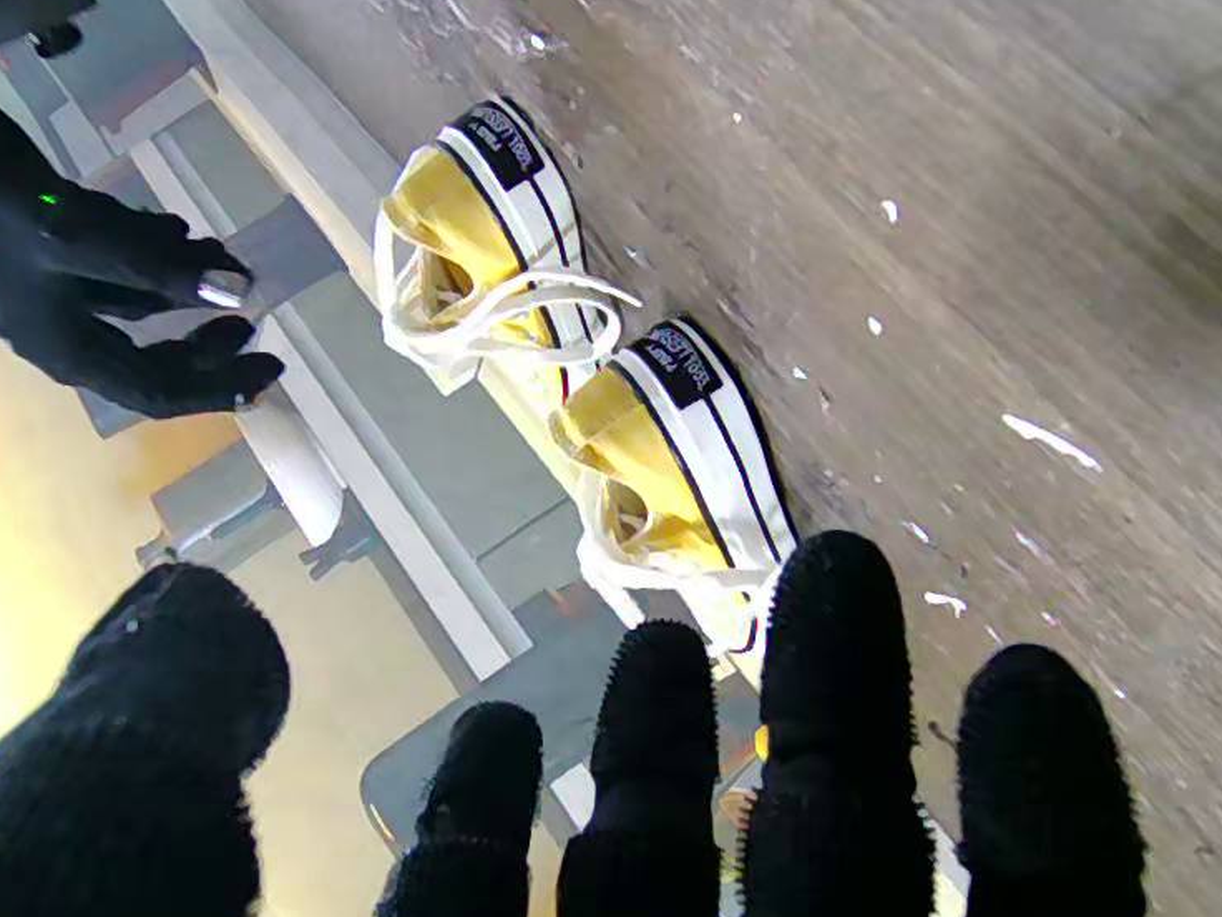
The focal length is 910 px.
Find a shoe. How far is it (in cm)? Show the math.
Pixel: (683, 504)
Edge pixels: (585, 528), (772, 464)
Apparent size = √((772 - 585)² + (528 - 464)²) = 198 px
Physical size ≈ 8.1 cm
Depth = focal length × physical size / apparent size = 910 × 8.1 / 198 = 37.2 cm
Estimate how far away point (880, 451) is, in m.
0.27
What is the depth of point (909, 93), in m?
0.16
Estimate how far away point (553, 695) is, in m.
0.60
